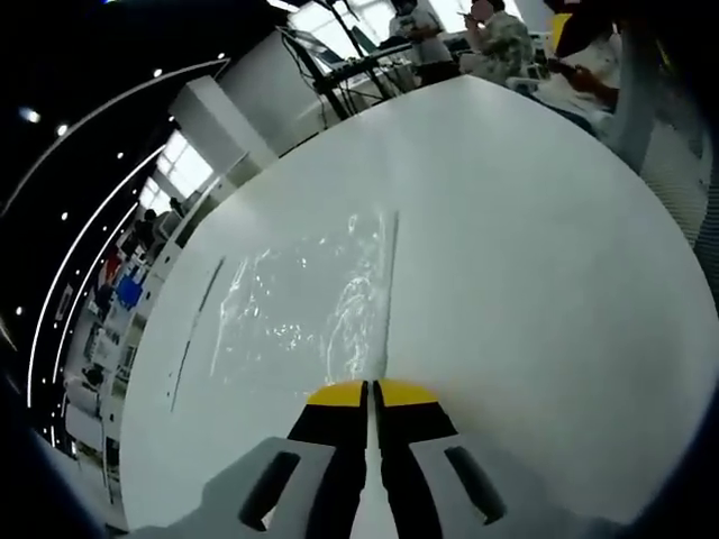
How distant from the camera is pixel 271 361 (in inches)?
6.97

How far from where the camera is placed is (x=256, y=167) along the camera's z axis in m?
3.590

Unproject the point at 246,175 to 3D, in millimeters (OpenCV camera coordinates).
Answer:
(-2132, -1687, 3645)

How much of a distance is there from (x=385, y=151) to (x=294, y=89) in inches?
181.73

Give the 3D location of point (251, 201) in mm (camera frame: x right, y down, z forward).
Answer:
(-283, -169, 524)

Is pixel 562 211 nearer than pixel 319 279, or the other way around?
pixel 562 211

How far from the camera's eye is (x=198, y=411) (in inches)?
7.20

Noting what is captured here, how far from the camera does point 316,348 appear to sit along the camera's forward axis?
0.534 ft

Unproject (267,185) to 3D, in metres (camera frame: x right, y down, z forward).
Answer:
(-0.241, -0.207, 0.527)

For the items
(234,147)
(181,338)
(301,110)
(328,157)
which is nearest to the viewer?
(181,338)

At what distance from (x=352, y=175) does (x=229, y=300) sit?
23.4cm

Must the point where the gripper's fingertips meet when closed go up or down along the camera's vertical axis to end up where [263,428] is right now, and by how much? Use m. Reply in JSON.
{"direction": "down", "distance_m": 0.070}

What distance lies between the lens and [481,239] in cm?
14.8

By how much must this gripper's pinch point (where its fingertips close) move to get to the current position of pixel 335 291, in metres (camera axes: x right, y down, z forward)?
(-0.021, -0.033, 0.064)

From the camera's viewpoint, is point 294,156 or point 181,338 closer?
point 181,338

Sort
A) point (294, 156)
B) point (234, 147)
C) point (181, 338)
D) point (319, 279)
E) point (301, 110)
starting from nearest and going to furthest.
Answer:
point (319, 279) < point (181, 338) < point (294, 156) < point (234, 147) < point (301, 110)

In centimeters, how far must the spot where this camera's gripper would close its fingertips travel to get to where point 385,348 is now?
2.0

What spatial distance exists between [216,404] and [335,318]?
16.4cm

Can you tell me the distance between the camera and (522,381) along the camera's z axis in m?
0.087

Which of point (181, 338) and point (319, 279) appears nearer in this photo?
point (319, 279)

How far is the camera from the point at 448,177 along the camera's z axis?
0.668 feet

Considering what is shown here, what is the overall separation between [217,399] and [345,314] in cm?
16.9

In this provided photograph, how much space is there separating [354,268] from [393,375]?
0.094 metres

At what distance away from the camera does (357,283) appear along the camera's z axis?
7.12 inches

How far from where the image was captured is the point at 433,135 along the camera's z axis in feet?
0.900

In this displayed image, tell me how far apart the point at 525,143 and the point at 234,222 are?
0.570 meters

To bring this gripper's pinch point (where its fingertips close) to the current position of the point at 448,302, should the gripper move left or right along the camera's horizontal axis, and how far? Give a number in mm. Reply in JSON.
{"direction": "right", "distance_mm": 52}
